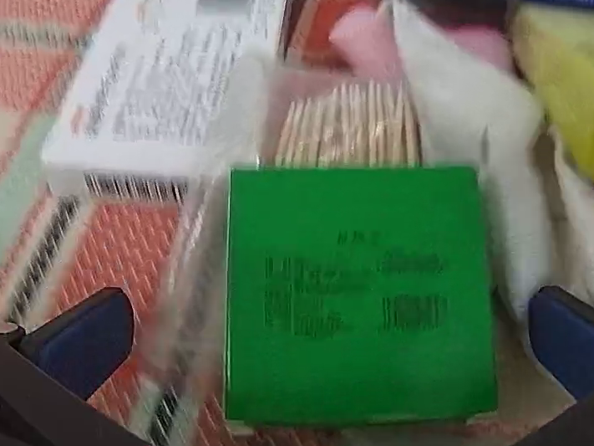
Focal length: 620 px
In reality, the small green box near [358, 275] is 6 centimeters wide.
